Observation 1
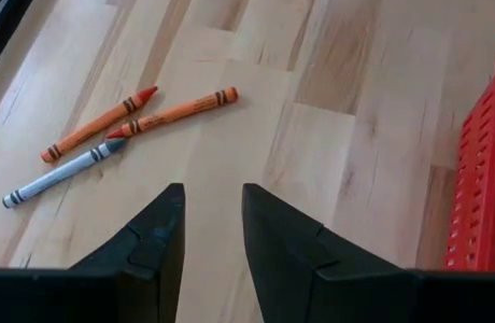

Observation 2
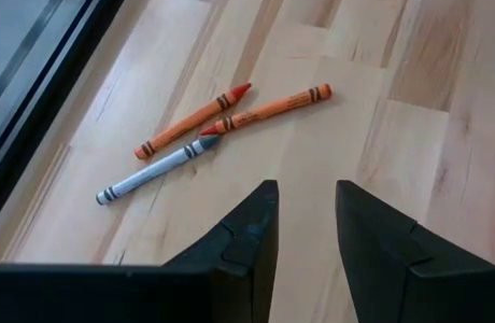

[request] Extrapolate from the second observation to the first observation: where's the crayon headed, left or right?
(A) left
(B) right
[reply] A
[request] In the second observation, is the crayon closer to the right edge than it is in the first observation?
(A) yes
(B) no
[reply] A
